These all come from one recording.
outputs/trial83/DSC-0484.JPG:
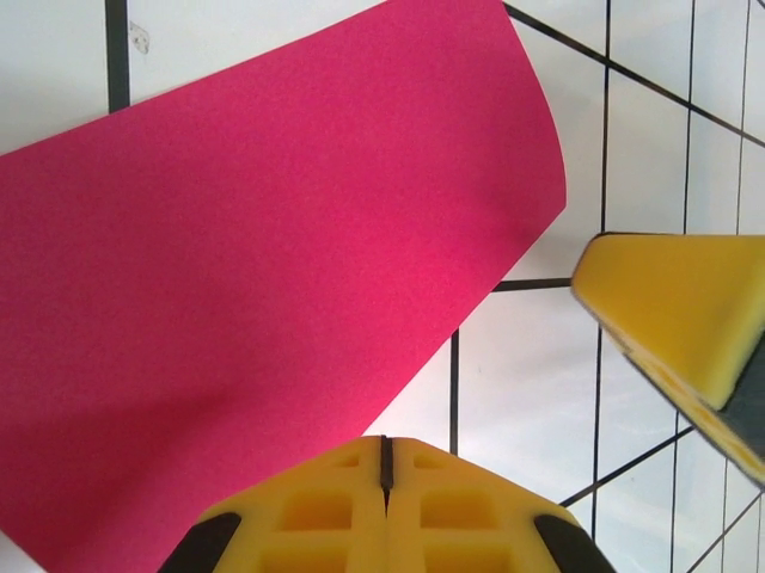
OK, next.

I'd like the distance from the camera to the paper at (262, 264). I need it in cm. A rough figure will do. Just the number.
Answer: 12
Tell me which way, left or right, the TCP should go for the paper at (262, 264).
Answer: left
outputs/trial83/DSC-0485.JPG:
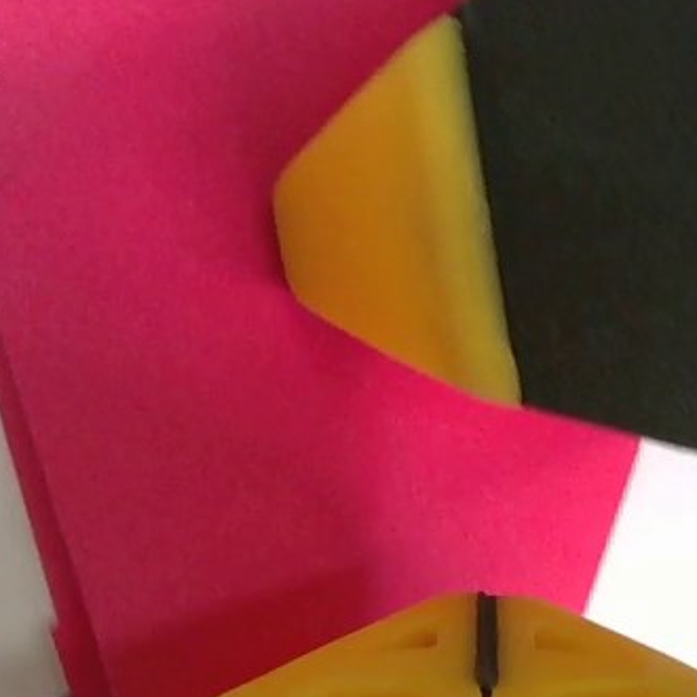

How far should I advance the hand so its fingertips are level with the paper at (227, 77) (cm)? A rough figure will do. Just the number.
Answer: 4
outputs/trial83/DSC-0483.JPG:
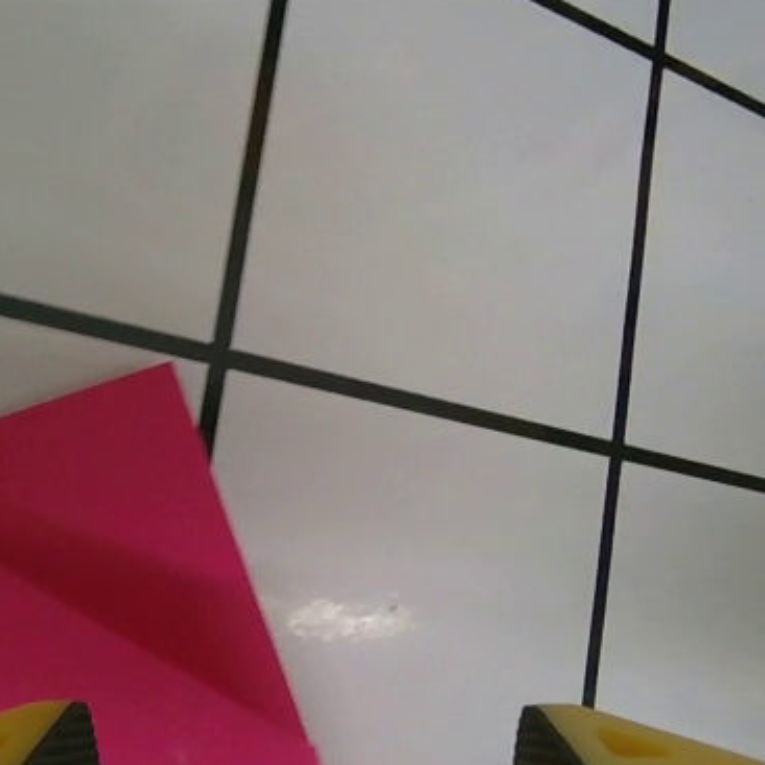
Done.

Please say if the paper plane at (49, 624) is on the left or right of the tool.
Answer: left
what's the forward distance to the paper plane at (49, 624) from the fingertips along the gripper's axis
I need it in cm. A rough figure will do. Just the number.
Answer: 4
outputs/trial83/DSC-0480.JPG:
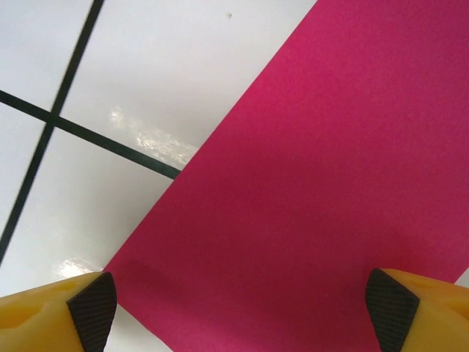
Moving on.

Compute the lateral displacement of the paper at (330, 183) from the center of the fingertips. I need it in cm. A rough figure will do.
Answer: right 3
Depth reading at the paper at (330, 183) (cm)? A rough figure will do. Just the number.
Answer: 10
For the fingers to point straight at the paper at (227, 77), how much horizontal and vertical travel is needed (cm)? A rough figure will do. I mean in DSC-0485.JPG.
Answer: left 3 and up 5
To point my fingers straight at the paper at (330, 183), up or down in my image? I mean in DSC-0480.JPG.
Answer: up
